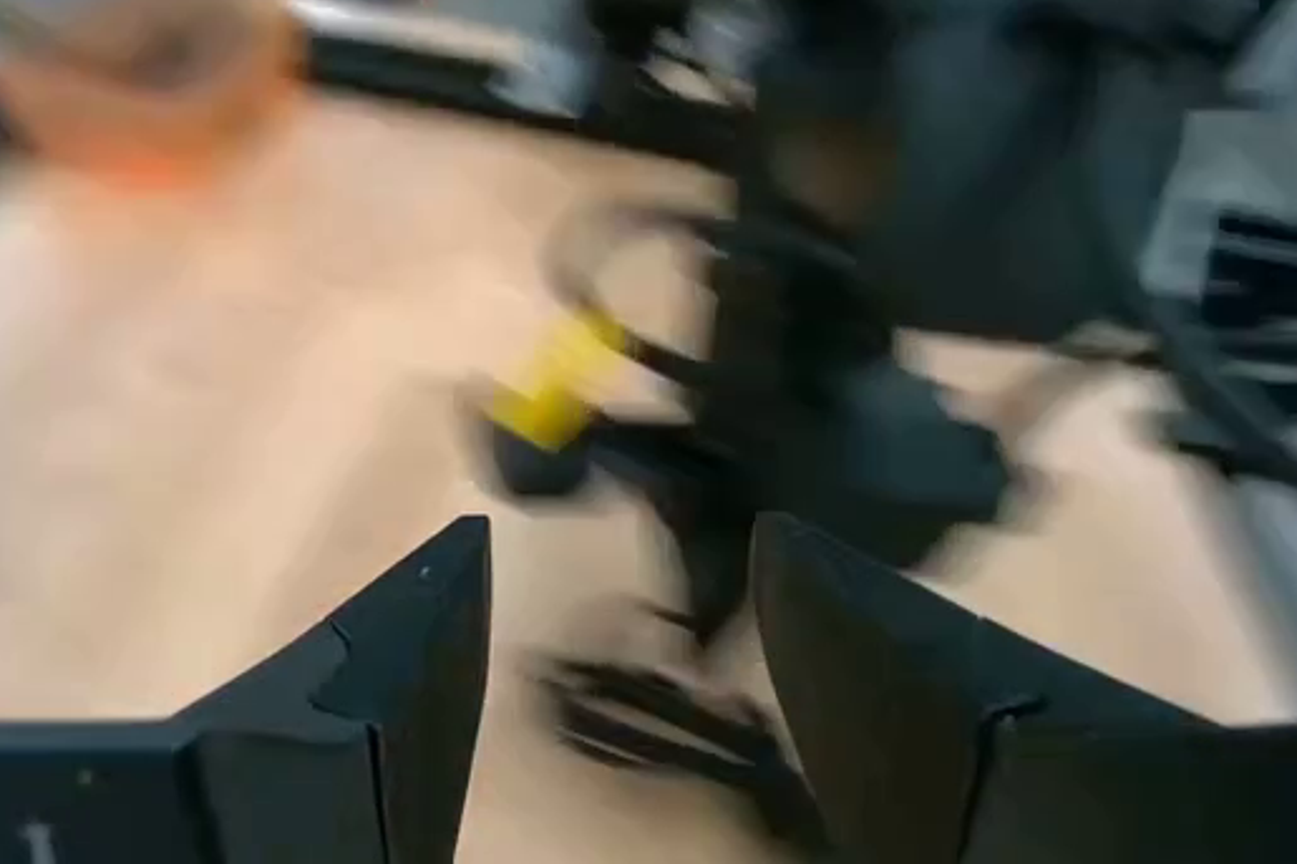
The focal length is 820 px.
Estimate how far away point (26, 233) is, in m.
0.473
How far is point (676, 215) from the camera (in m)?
0.564
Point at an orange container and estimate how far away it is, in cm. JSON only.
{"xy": [99, 117], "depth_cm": 47.2}
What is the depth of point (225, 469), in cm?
36.7
